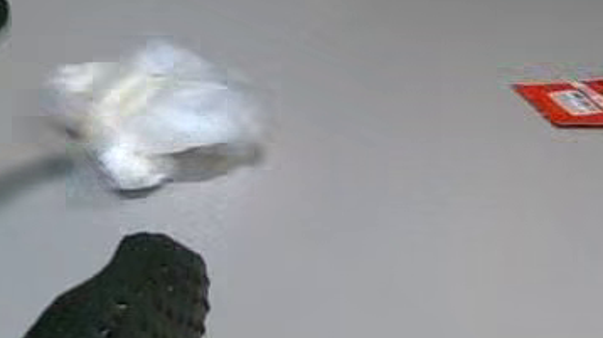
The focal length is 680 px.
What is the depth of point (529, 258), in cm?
24.4
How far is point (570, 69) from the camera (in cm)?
41.3
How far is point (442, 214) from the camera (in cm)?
25.7
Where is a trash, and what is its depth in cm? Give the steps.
Position in the image: (150, 110)
Edge pixels: (137, 52), (171, 177)
Apparent span = sqrt((171 - 137)^2 + (177 - 52)^2) = 130 px
Physical span ≈ 4.8 cm
Distance = focal length * physical span / apparent span = 680 * 4.8 / 130 = 25.1 cm
